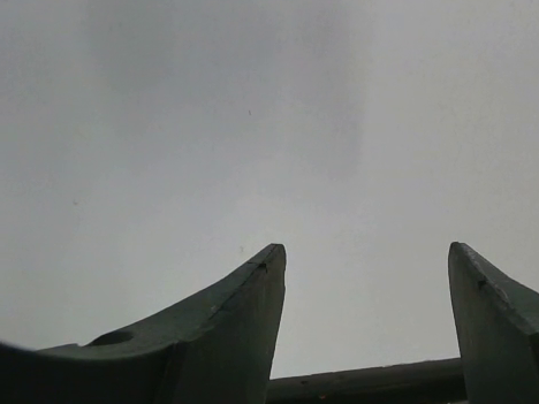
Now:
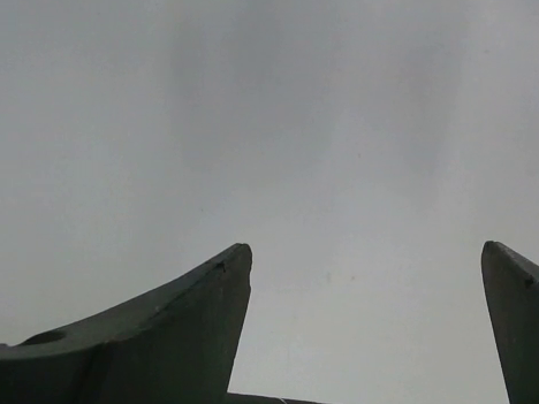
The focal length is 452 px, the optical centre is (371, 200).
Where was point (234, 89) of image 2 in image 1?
[79, 51]
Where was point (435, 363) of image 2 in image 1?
[374, 316]
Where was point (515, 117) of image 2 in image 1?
[417, 46]
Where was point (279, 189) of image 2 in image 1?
[164, 163]
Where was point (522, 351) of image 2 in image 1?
on the gripper
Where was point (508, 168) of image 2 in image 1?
[418, 103]
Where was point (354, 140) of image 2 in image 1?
[241, 95]
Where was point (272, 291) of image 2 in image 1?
[182, 277]
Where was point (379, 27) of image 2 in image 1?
out of view
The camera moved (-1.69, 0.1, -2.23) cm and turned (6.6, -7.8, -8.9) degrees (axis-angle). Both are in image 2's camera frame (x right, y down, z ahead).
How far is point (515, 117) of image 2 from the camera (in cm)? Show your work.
Same point in image 1: (417, 46)
Lens distortion: small
Without the rotation = (417, 46) rotated by (-6.6, 7.8, 8.9) degrees = (497, 112)
Shift in x = 497 - 515 = -18 px
Pixels from centre = 497 - 371 = 126 px
Depth = (focal length · move right - pixels from centre · move ahead) / shift = (452 · (-1.69) - 126 · (-2.23)) / (-18) = (-763.88 - (-280.98)) / (-18) = -482.9 / (-18) = 26.8 cm
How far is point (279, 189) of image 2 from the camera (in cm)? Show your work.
Same point in image 1: (164, 163)
Lens distortion: small
Without the rotation = (164, 163) rotated by (-6.6, 7.8, 8.9) degrees = (239, 190)
Shift in x = 239 - 279 = -40 px
Pixels from centre = 239 - 371 = -132 px
Depth = (focal length · move right - pixels from centre · move ahead) / shift = (452 · (-1.69) - (-132) · (-2.23)) / (-40) = (-763.88 - 294.36) / (-40) = -1058.24 / (-40) = 26.5 cm
